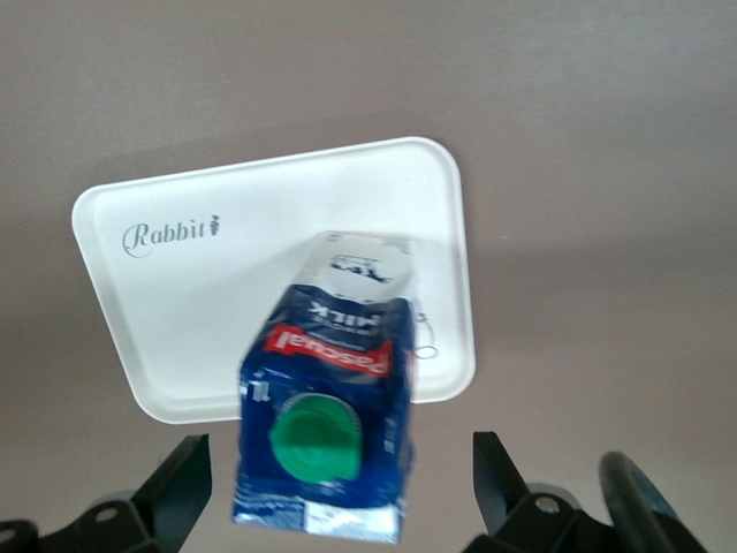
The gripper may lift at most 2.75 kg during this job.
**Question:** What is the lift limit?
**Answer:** 2.75 kg

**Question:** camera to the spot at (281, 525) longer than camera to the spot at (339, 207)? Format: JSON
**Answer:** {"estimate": false}

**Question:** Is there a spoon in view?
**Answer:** No, there isn't.

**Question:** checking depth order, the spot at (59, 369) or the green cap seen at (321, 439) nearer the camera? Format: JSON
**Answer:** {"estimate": "green cap seen at (321, 439)"}

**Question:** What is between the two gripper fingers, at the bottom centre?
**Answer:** It is a blue and white milk carton.

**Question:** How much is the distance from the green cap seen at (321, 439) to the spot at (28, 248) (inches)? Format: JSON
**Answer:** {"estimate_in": 13.8}

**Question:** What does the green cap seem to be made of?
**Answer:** It seems to be made of plastic.

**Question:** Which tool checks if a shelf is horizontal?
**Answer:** A spirit level

